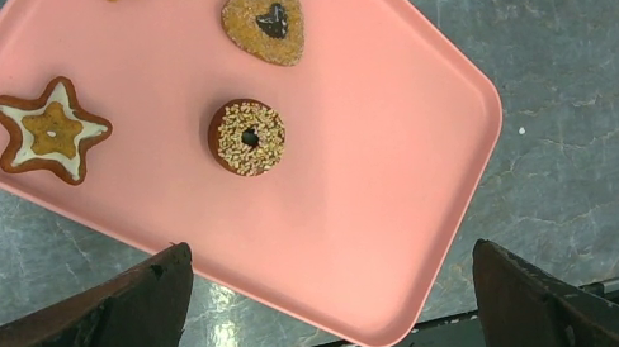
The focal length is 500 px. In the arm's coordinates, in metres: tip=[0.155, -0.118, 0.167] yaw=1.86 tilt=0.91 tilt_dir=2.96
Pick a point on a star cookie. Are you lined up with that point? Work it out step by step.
Star cookie: at (52, 131)
Where the gripper would land if lowered vertically: (194, 208)
Gap right in the image ≈ -0.070 m
Gap up in the image ≈ 0.042 m
Image right, in the arm's axes = (cos(yaw), sin(yaw)) = (cos(1.86), sin(1.86)) = (-0.285, 0.958)
Image up, in the arm's axes = (-sin(yaw), cos(yaw)) = (-0.958, -0.285)
Move = gap right × image right + gap up × image up = -0.070 × (-0.285, 0.958) + 0.042 × (-0.958, -0.285) = (-0.020, -0.079) m
New position = tip + move = (0.155, -0.118) + (-0.020, -0.079) = (0.135, -0.197) m
Distance to move = √((-0.020)² + (-0.079)²) = 0.081 m
Lined up (within 0.02 m)? 0.081 ≥ 0.02, so no
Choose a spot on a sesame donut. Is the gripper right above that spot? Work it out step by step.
Sesame donut: at (246, 131)
Where the gripper would land if lowered vertically: (194, 208)
Gap right in the image ≈ 0.028 m
Gap up in the image ≈ 0.044 m
Image right, in the arm's axes = (cos(yaw), sin(yaw)) = (cos(1.86), sin(1.86)) = (-0.285, 0.958)
Image up, in the arm's axes = (-sin(yaw), cos(yaw)) = (-0.958, -0.285)
Move = gap right × image right + gap up × image up = 0.028 × (-0.285, 0.958) + 0.044 × (-0.958, -0.285) = (-0.050, 0.014) m
New position = tip + move = (0.155, -0.118) + (-0.050, 0.014) = (0.105, -0.104) m
Distance to move = √((-0.050)² + 0.014²) = 0.052 m
Lined up (within 0.02 m)? 0.052 ≥ 0.02, so no
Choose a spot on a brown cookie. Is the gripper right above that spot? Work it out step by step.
Brown cookie: at (263, 20)
Where the gripper would land if lowered vertically: (194, 208)
Gap right in the image ≈ 0.039 m
Gap up in the image ≈ 0.107 m
Image right, in the arm's axes = (cos(yaw), sin(yaw)) = (cos(1.86), sin(1.86)) = (-0.285, 0.958)
Image up, in the arm's axes = (-sin(yaw), cos(yaw)) = (-0.958, -0.285)
Move = gap right × image right + gap up × image up = 0.039 × (-0.285, 0.958) + 0.107 × (-0.958, -0.285) = (-0.114, 0.007) m
New position = tip + move = (0.155, -0.118) + (-0.114, 0.007) = (0.041, -0.111) m
Distance to move = √((-0.114)² + 0.007²) = 0.114 m
Lined up (within 0.02 m)? 0.114 ≥ 0.02, so no
